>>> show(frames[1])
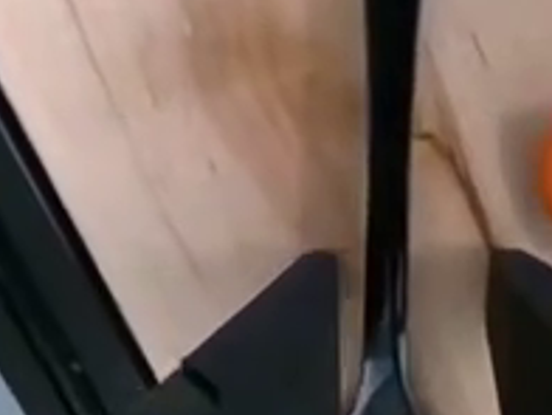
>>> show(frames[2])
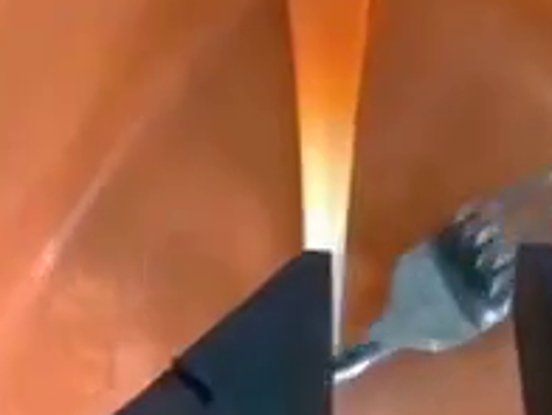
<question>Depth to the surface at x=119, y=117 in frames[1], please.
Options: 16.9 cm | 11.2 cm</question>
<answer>11.2 cm</answer>
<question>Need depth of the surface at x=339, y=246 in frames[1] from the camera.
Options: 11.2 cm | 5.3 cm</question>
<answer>11.2 cm</answer>
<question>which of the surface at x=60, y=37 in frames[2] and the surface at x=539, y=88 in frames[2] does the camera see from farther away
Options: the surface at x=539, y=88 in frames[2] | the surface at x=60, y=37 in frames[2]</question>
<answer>the surface at x=539, y=88 in frames[2]</answer>
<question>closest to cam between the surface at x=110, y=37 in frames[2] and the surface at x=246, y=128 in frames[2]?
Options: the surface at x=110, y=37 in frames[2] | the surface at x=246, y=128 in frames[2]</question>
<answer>the surface at x=110, y=37 in frames[2]</answer>
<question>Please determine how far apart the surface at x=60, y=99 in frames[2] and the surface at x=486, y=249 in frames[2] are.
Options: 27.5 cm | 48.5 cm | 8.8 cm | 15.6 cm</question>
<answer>8.8 cm</answer>
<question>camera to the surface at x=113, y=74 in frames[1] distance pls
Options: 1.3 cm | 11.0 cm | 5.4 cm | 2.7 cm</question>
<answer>11.0 cm</answer>
